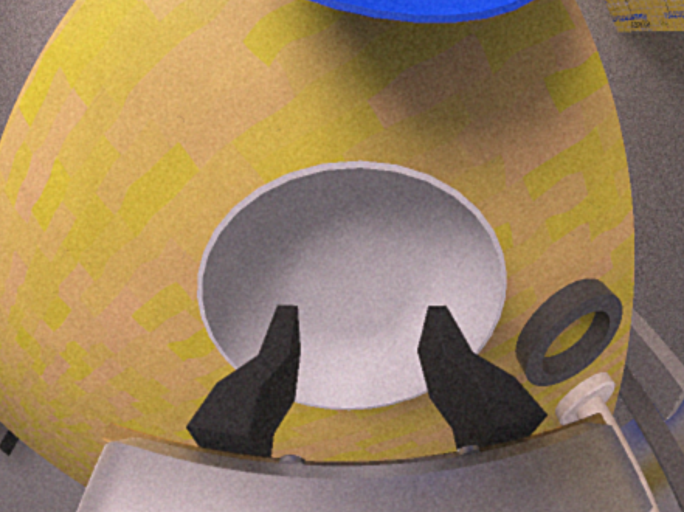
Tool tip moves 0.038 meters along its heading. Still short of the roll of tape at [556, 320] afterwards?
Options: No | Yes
Yes
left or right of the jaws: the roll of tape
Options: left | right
right
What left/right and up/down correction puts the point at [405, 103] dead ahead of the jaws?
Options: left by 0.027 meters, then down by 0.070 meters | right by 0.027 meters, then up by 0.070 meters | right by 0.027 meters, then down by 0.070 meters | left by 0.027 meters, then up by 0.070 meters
right by 0.027 meters, then up by 0.070 meters
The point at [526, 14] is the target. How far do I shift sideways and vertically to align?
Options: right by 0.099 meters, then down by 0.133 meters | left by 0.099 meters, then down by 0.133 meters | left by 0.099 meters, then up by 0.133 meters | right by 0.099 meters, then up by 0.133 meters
right by 0.099 meters, then up by 0.133 meters
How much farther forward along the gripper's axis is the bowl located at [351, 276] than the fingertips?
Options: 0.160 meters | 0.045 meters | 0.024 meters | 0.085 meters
0.085 meters
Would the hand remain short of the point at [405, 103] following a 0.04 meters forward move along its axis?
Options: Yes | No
Yes
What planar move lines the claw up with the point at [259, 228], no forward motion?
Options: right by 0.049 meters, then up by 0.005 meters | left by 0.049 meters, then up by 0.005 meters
left by 0.049 meters, then up by 0.005 meters
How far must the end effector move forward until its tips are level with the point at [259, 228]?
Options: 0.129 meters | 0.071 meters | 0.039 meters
0.071 meters
